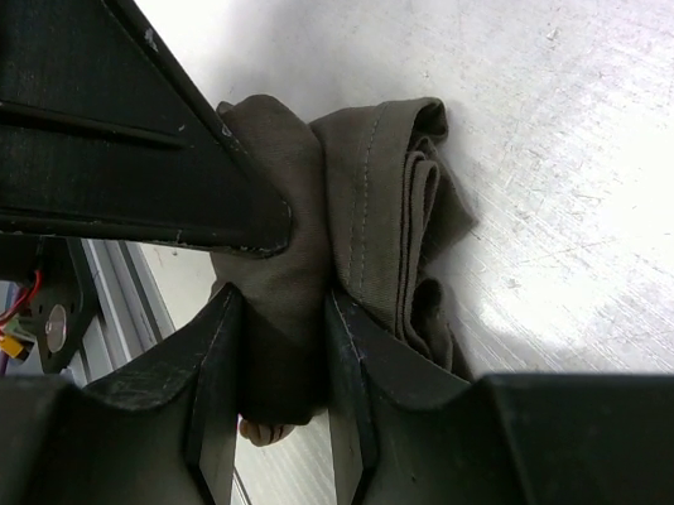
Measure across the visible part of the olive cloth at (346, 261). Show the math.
Actual size ≈ 6.1 cm
Edges: (212, 260), (428, 263)
Size in pixels = √((428 - 212)² + (263 - 260)²) = 216 px
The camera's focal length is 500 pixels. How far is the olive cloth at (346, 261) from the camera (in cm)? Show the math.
Depth = focal length × actual size / size in pixels = 500 × 6.1 / 216 = 14.1 cm
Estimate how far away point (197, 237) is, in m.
0.12
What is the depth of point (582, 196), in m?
0.11
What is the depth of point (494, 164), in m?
0.13
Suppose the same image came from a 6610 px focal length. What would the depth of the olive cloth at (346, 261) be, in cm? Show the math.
Depth = focal length × actual size / size in pixels = 6610 × 6.1 / 216 = 186.7 cm
